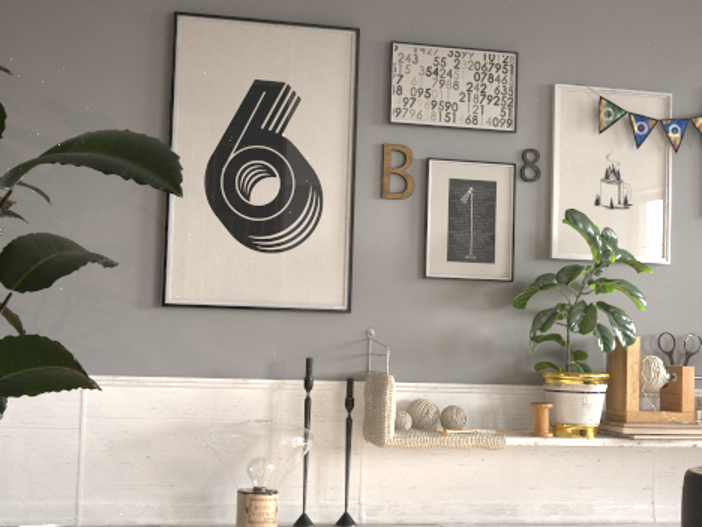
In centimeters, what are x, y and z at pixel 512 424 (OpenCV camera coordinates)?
(71, 71, 588)

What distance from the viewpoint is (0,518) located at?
5283 millimetres

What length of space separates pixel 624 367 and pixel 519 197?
2.87ft

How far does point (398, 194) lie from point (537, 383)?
1.05m

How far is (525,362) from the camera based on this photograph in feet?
19.4

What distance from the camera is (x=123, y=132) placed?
1.65 metres

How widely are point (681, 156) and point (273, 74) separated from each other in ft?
6.42

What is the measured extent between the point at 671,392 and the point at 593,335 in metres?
0.42

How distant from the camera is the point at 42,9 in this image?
5.42m

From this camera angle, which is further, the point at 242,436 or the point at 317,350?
the point at 317,350

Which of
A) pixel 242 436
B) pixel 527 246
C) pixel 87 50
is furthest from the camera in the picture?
pixel 527 246

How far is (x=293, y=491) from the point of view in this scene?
5613 millimetres

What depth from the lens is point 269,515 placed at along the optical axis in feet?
17.2

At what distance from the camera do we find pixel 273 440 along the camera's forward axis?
5123 millimetres

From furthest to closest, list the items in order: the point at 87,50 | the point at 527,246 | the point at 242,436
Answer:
the point at 527,246, the point at 87,50, the point at 242,436

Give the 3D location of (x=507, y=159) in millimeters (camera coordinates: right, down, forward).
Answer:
(700, -464, 5929)

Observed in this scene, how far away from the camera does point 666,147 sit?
6.11 m

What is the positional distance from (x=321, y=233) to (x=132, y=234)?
0.80m

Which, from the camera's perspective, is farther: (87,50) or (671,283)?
(671,283)

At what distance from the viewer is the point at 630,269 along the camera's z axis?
19.9ft

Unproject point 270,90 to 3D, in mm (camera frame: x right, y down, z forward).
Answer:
(-342, -736, 5633)

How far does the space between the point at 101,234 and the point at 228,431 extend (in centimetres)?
99

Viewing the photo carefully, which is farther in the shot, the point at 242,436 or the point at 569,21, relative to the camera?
the point at 569,21
